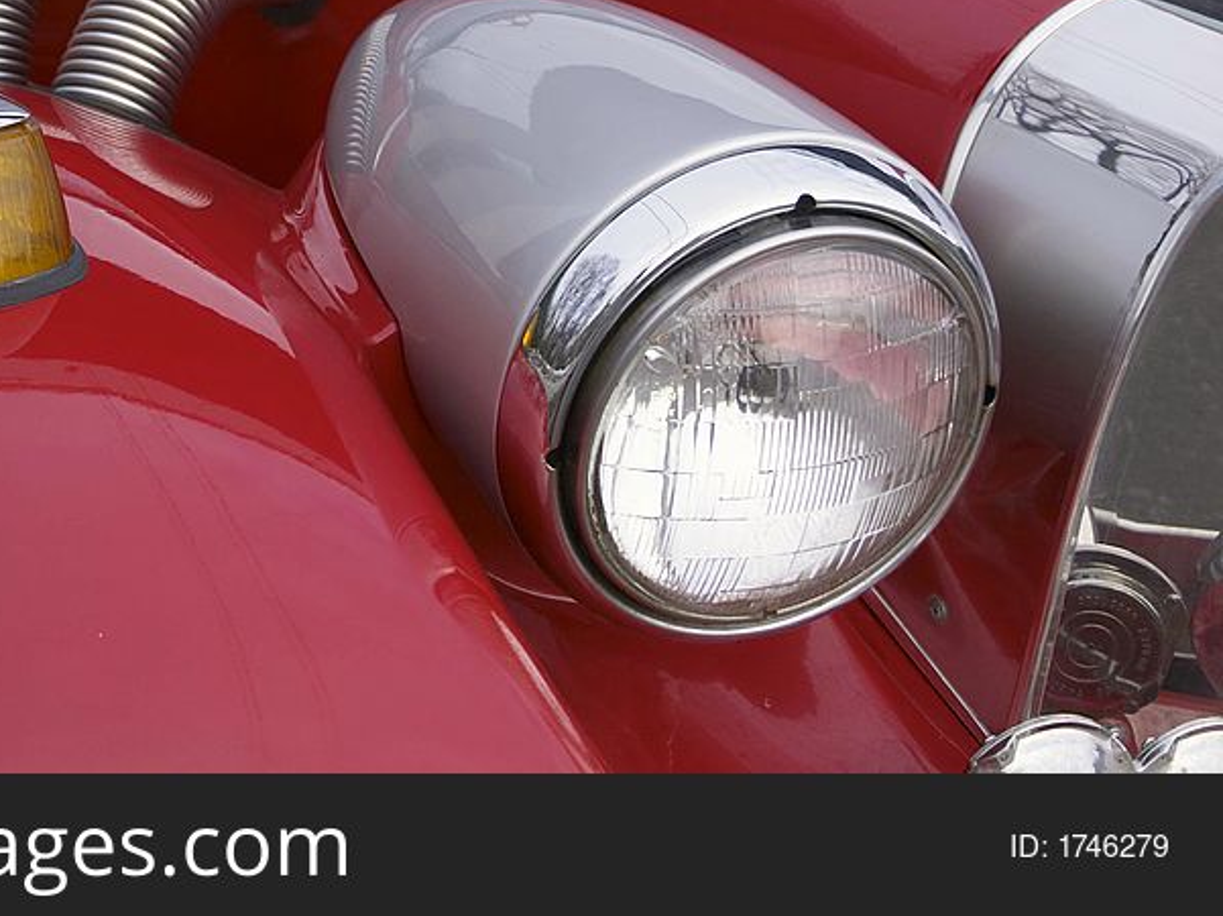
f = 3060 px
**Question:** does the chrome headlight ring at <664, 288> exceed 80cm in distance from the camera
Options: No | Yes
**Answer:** Yes

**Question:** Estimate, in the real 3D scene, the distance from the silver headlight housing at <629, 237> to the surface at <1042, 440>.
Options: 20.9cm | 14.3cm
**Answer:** 20.9cm

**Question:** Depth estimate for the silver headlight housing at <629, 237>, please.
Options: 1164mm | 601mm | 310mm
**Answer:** 1164mm

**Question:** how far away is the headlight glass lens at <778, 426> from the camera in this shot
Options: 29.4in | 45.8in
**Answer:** 45.8in

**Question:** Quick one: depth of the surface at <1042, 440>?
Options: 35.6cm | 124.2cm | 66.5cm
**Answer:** 124.2cm

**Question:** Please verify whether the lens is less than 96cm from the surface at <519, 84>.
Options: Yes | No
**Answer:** No

